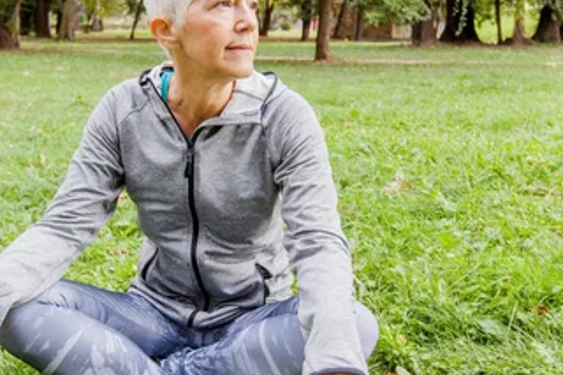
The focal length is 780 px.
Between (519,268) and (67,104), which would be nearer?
(519,268)

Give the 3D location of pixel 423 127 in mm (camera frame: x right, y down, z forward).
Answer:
(1291, -551, 7239)

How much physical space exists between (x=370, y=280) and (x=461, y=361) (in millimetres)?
760

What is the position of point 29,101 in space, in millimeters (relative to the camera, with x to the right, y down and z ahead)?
(-3161, -1078, 9583)

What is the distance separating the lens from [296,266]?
7.01 feet

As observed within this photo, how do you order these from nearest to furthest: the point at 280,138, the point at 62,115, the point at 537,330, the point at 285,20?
the point at 280,138
the point at 537,330
the point at 62,115
the point at 285,20

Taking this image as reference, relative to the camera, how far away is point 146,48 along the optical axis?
2573cm

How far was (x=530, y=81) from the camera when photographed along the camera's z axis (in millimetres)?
11780

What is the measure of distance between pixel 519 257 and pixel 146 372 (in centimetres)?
194

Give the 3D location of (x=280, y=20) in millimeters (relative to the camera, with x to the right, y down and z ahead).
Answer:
(-89, -12631, 58753)

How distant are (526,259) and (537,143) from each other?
8.66ft

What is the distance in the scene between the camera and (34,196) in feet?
16.4

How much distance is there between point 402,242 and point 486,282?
0.68 metres

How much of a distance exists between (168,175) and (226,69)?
39 cm

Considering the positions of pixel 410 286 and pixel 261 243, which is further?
pixel 410 286

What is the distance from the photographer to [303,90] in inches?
430

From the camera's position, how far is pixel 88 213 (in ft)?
7.96

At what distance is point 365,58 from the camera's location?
63.8 ft

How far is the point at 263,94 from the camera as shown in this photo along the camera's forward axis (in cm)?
237

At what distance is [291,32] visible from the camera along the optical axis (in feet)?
179

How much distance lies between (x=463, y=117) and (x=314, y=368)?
617cm

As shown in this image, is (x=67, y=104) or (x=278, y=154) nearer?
(x=278, y=154)

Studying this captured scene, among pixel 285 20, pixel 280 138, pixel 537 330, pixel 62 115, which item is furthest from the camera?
pixel 285 20
